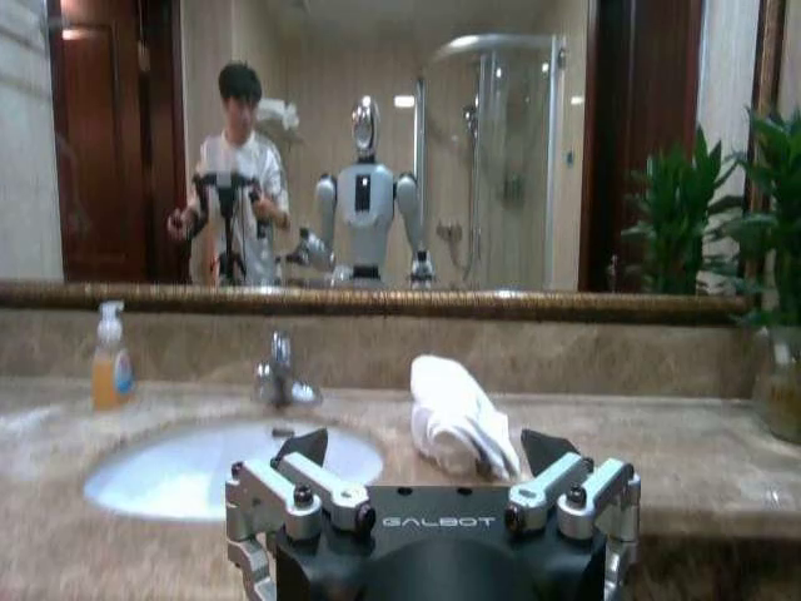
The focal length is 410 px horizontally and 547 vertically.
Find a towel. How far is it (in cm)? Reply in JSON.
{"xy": [459, 417], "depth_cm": 58.3}
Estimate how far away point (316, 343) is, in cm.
91.8
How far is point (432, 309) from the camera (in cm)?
89.4
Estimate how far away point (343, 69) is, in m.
3.190
